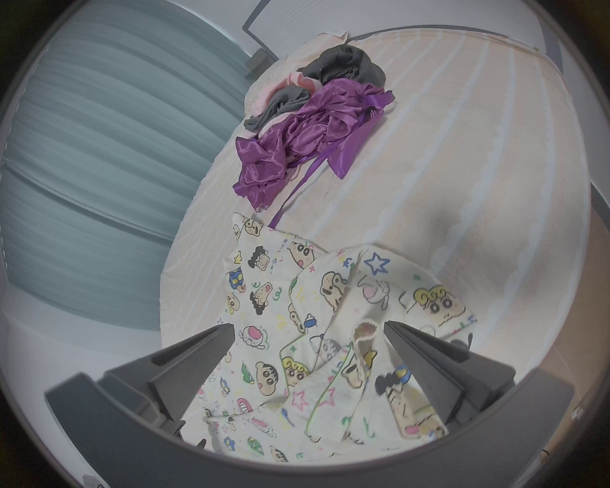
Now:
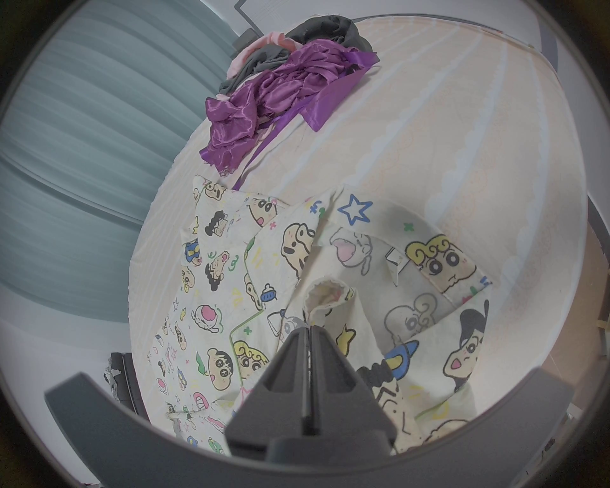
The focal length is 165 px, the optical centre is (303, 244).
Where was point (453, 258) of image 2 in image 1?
[447, 303]
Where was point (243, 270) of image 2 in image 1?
[287, 301]
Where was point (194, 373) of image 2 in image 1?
[239, 382]
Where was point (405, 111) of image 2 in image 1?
[420, 160]
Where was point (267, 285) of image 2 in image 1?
[309, 315]
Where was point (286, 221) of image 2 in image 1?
[323, 268]
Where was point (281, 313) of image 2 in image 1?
[321, 336]
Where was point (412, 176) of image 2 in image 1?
[423, 230]
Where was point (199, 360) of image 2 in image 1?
[245, 371]
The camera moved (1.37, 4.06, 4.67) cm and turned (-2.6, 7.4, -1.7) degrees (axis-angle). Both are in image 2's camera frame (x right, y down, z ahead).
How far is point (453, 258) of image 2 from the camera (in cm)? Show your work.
Match in image 1: (447, 303)
Lens distortion: too large to triangulate
Depth by eye ~ 8.4 cm
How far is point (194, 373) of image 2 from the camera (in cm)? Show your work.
Match in image 1: (239, 382)
Lens distortion: too large to triangulate
Depth by eye ~ 18.8 cm
